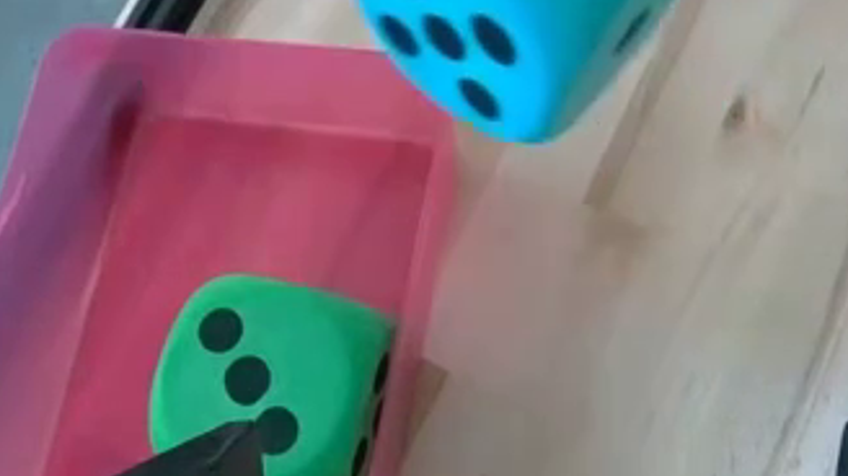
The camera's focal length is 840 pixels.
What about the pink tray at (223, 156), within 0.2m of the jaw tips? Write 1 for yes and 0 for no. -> 0
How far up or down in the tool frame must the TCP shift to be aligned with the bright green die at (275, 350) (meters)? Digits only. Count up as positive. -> -0.064
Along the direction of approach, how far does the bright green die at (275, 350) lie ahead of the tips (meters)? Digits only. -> 0.183
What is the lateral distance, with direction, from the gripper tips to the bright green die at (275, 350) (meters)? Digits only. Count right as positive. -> -0.085
